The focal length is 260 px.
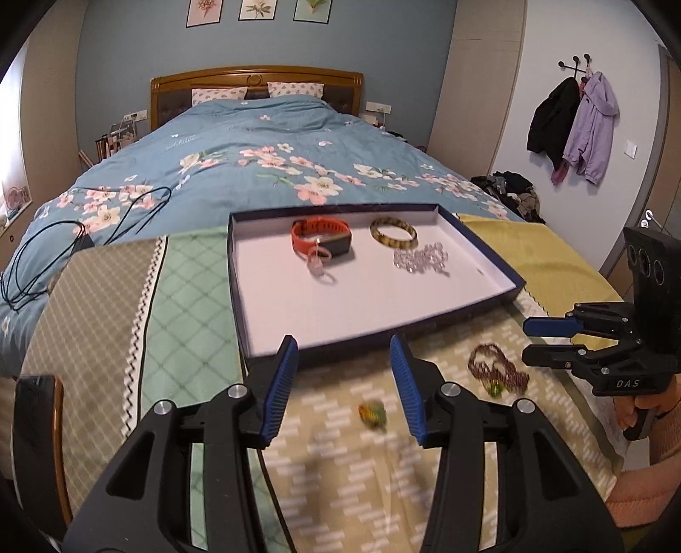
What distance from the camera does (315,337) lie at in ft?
0.67

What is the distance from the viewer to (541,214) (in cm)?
141.0

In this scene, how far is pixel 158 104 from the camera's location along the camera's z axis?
4.575 ft

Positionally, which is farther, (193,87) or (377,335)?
(193,87)

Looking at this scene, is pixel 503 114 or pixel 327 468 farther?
pixel 503 114

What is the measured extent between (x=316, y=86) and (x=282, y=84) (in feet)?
0.90

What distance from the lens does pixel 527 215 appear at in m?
1.39

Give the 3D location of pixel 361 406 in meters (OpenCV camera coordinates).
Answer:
(0.012, 0.087, 0.157)

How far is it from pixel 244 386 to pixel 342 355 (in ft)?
0.36

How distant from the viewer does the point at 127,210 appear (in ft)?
1.66

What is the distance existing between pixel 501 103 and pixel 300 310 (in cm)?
229.4

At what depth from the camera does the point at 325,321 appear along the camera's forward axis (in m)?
0.22

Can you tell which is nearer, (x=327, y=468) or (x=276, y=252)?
(x=327, y=468)

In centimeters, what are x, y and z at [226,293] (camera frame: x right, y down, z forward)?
(-10.7, 1.8, 22.2)

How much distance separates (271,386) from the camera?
0.278 feet

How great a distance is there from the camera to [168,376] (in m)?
0.15

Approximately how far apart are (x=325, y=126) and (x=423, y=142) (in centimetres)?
143.1

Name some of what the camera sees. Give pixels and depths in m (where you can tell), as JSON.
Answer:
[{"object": "black cable", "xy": [51, 255]}, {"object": "blue floral bed", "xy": [264, 170], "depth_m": 0.571}, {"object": "small pink ring", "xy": [319, 266]}, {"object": "orange watch", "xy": [319, 236]}, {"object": "clear bead bracelet", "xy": [421, 260]}, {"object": "tortoiseshell bangle", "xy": [393, 232]}]
